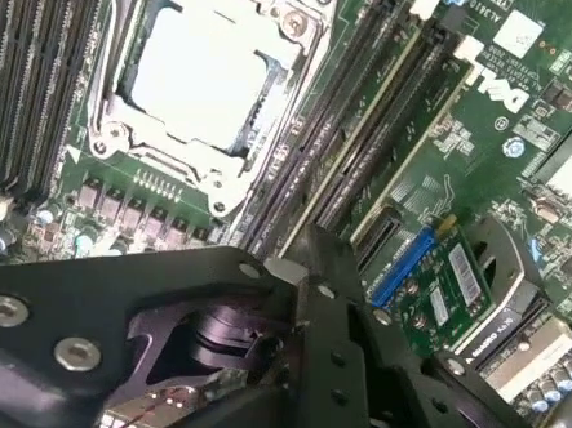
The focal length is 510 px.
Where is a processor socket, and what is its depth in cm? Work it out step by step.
Position in the image: (207, 66)
Opposite edges: (99, 57), (298, 104)
Apparent span = sqrt((298 - 99)^2 + (104 - 57)^2) = 204 px
Actual span ≈ 7.8 cm
Distance from the camera = focal length * actual span / apparent span = 510 * 7.8 / 204 = 19.5 cm
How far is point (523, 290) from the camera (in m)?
0.161
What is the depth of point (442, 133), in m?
0.202
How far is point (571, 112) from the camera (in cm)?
19.3
